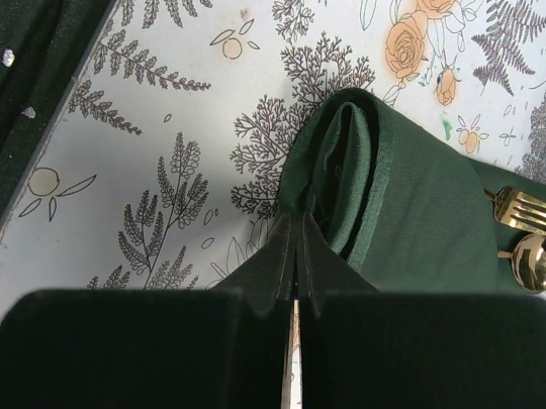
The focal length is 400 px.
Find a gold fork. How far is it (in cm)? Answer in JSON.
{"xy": [521, 211], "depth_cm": 25.3}
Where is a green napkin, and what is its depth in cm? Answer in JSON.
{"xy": [397, 202], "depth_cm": 15.9}
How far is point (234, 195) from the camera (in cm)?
15.1
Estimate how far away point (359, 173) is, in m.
0.14
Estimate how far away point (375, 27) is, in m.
0.17
